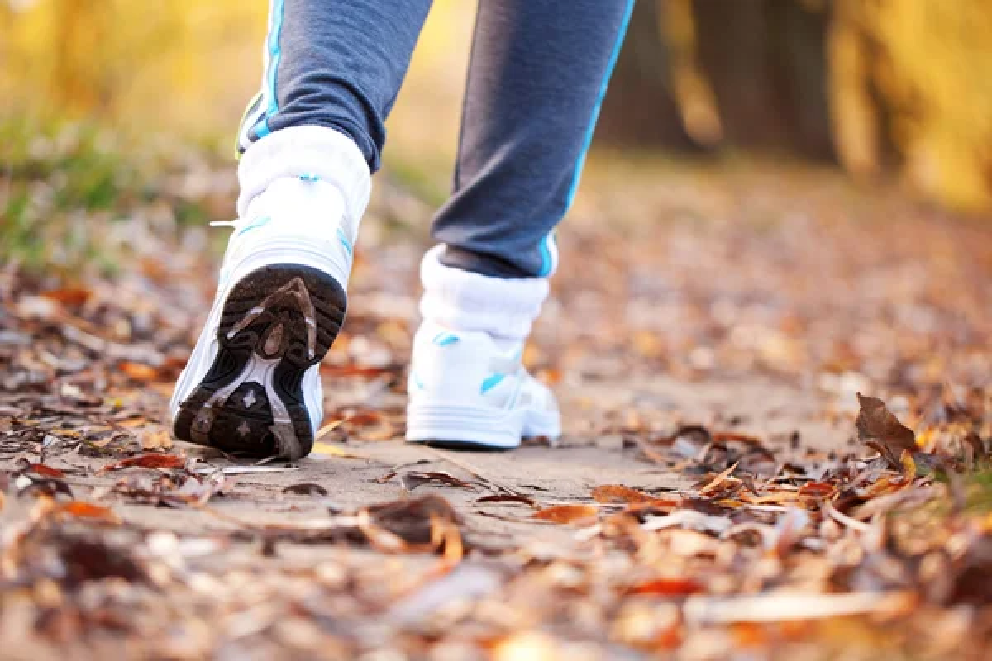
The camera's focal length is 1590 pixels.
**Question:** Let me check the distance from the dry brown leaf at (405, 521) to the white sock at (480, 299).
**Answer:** approximately 354 mm

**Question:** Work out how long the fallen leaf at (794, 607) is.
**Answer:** approximately 118 mm

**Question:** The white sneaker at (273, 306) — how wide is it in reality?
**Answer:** approximately 87 mm

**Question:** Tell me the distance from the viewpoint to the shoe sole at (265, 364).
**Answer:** approximately 1098 mm

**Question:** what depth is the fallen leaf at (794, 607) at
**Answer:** approximately 809 mm

